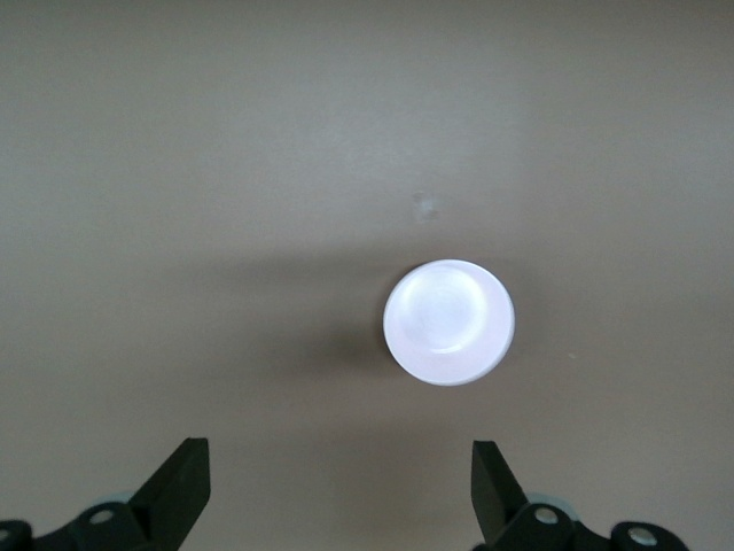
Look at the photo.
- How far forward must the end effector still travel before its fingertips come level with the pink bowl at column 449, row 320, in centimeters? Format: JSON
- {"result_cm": 29.4}
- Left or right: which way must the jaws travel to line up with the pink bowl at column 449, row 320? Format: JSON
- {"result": "right"}
